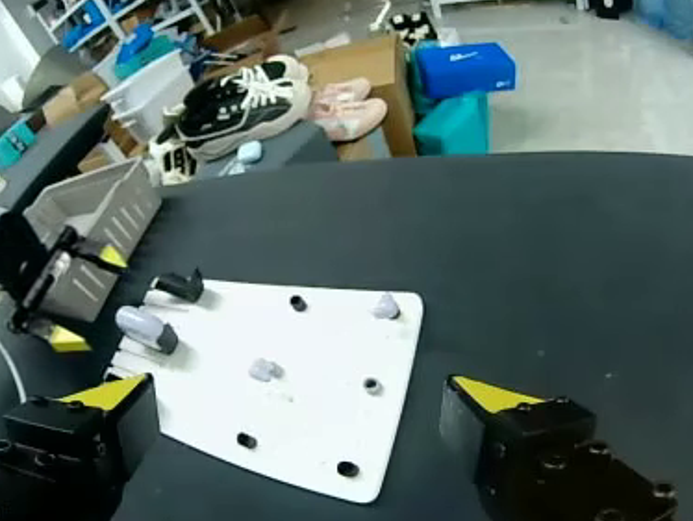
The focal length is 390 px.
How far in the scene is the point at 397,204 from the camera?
37.5 centimetres

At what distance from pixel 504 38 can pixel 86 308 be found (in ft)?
8.386

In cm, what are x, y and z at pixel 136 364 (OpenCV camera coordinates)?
(-20.7, 10.8, 34.1)

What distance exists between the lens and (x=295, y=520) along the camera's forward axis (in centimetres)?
22.3

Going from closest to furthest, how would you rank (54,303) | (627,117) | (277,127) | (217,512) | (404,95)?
(217,512) < (54,303) < (277,127) < (404,95) < (627,117)

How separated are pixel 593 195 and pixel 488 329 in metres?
0.166

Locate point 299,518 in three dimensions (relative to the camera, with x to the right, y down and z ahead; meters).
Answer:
(-0.027, 0.176, 0.224)

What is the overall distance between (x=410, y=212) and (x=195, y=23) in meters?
3.798

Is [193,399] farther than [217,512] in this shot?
Yes

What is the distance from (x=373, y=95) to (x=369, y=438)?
995 mm

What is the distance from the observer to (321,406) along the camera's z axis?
0.264 meters

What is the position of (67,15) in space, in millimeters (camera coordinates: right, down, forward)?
(-3165, -2842, 3000)

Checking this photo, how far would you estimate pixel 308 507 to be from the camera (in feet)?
0.746

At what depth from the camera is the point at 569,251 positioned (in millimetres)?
282

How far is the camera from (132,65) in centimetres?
211.0

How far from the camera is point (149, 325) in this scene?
302 millimetres

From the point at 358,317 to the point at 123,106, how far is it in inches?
70.22

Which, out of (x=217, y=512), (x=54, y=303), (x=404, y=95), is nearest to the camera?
(x=217, y=512)

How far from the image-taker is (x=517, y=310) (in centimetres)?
27.0

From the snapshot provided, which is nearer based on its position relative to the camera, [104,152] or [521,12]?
[104,152]

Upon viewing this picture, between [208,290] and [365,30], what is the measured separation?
9.415 feet

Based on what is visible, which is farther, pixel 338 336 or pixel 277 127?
pixel 277 127

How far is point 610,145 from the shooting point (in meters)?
1.279
